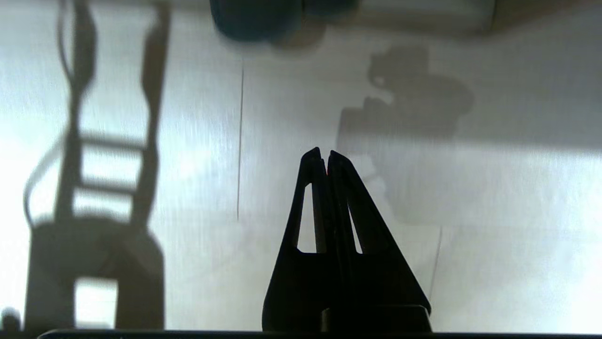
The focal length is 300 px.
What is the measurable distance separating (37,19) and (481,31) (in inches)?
21.21

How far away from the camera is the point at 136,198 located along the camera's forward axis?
1.315ft

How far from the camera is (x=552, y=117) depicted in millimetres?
398

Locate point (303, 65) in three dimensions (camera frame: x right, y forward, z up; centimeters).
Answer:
(0.0, 37.6, 13.1)

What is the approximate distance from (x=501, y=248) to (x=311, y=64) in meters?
0.37

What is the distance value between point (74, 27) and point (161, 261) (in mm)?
314

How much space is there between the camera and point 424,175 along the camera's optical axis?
16.09 inches

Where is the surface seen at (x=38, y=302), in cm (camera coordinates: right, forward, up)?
(-37.3, 42.2, -18.6)

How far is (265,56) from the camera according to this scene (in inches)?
14.66

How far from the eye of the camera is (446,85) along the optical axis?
0.39m

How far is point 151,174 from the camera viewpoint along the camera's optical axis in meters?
0.40

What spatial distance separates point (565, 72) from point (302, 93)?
1.119ft

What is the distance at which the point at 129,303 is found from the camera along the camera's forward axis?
42.8 centimetres

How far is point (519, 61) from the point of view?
382 millimetres

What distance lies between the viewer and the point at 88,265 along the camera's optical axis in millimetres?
415

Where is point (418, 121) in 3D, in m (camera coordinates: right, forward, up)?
(0.151, 0.394, 0.065)

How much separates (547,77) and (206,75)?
17.16 inches

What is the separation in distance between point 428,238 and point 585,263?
0.25m
